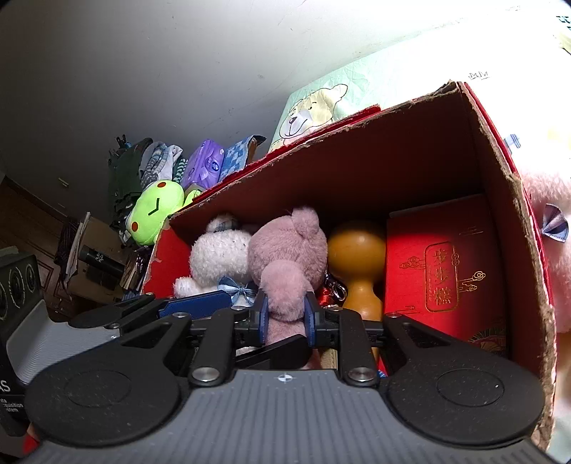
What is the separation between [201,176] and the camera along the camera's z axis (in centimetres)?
55.7

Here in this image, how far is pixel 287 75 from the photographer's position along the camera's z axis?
519 mm

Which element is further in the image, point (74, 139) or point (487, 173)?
point (74, 139)

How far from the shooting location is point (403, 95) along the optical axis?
1.022 ft

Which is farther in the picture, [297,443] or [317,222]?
[317,222]

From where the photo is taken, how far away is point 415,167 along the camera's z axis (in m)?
0.153

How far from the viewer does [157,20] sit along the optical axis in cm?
40.2

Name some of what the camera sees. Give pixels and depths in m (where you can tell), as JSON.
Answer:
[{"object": "pink plush bear", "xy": [286, 257]}, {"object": "white plush bear", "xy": [218, 257], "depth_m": 0.213}, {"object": "red gift box", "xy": [443, 271], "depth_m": 0.145}, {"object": "open red cardboard box", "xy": [518, 214]}, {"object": "wooden gourd", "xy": [355, 257], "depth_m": 0.190}]

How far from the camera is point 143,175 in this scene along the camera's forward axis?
23.51 inches

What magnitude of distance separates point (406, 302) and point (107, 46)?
0.828 meters

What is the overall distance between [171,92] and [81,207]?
4.947 feet

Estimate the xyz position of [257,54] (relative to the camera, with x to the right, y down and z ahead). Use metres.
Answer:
(-0.064, -0.384, 0.481)

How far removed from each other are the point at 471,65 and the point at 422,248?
30.4cm

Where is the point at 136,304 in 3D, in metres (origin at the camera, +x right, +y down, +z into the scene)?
(-0.118, 0.057, 0.179)

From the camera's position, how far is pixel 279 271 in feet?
0.456

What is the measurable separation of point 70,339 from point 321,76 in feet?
1.969

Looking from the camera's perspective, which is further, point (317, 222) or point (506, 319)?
point (317, 222)

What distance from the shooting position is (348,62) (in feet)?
1.507
